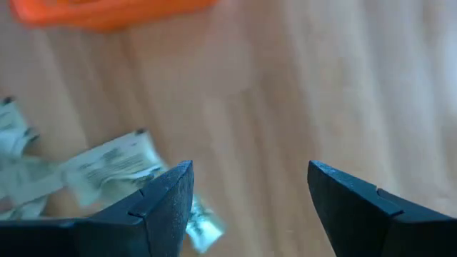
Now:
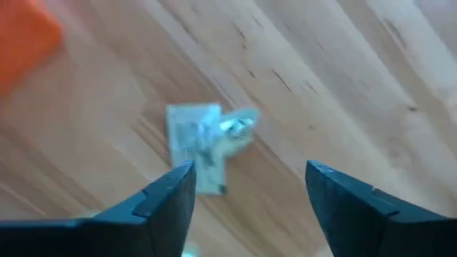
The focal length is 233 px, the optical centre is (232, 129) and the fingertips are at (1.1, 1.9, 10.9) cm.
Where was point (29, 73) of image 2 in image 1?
[175, 14]
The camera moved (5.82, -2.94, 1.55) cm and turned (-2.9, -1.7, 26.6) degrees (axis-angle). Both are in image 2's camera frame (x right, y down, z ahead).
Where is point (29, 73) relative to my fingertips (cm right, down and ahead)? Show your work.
Same point in image 1: (175, 14)
Lens distortion: small
Corrected for the turn = (175, 14) rotated by (2.9, 1.7, -26.6) degrees = (132, 38)
Disparity in x = 132 - 29 = 103 px
Pixels from centre = 132 - 232 = -100 px
Depth = (focal length * move right - pixels from centre * move ahead) / disparity = (233 * 5.82 - (-100) * 1.55) / 103 = (1356.06 - (-155)) / 103 = 1511.06 / 103 = 14.7 cm
Right of the camera ≈ -13.0 cm
Down from the camera ≈ -3.6 cm
From the fingertips = (right, down, depth) - fingertips = (-13.0, -3.6, 14.7) - (1.1, 1.9, 10.9) = (-14.1, -5.5, 3.8) cm
If I closed now, would that point be between the fingertips? no
